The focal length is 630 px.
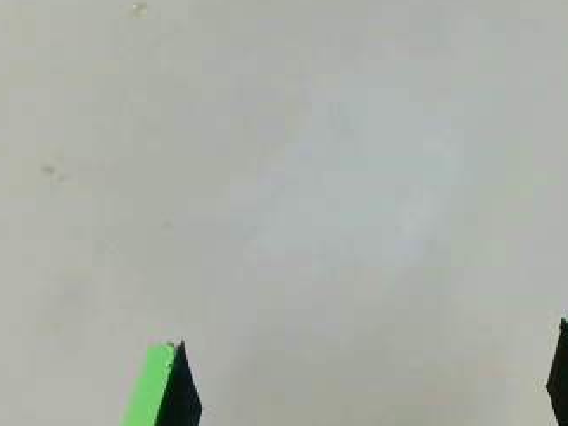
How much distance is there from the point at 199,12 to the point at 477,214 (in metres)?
0.230

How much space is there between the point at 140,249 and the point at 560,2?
33.2 cm

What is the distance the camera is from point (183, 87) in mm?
408

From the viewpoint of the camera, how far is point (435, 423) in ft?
1.213

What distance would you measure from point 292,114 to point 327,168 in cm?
4.2

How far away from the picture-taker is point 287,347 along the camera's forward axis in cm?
38.4

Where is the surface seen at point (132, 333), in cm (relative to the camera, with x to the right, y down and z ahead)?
(-9.9, 7.8, 39.4)

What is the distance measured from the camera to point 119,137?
408mm

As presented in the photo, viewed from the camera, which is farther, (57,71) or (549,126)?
(57,71)

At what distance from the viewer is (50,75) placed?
41.8cm

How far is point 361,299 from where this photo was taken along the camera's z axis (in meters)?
0.383

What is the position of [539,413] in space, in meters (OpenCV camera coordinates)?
(0.161, 0.130, 0.364)

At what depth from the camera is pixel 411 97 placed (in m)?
0.393

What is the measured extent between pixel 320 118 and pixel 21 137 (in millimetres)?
210

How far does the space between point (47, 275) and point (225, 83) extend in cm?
17.6

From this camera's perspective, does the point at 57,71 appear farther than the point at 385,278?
Yes

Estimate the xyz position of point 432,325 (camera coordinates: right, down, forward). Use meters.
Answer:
(0.091, 0.070, 0.377)

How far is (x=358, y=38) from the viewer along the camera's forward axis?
0.400 meters

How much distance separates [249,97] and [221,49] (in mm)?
40

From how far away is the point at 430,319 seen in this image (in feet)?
1.238
